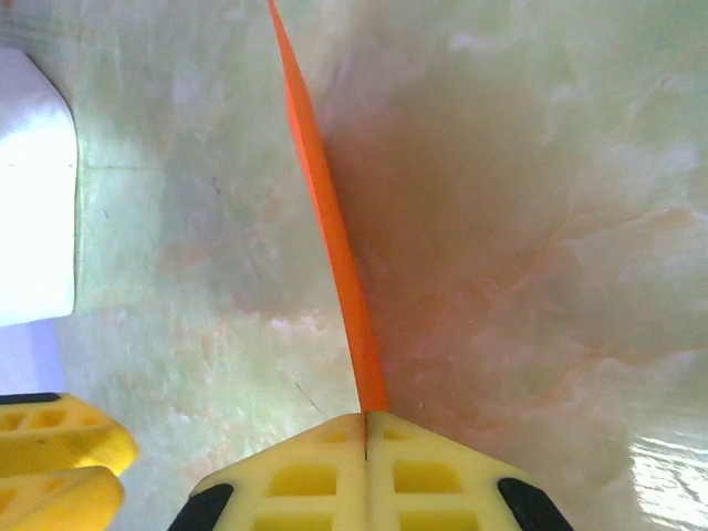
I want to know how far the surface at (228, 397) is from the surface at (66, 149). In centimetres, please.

Around 29.8 cm.

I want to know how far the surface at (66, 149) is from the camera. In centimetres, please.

Estimated at 39.2 cm.

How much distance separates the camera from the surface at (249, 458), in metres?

Close to 0.071 m.

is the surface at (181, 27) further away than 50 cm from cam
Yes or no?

No

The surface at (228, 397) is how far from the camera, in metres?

Looks like 0.257 m.

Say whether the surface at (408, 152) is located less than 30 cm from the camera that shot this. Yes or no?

Yes

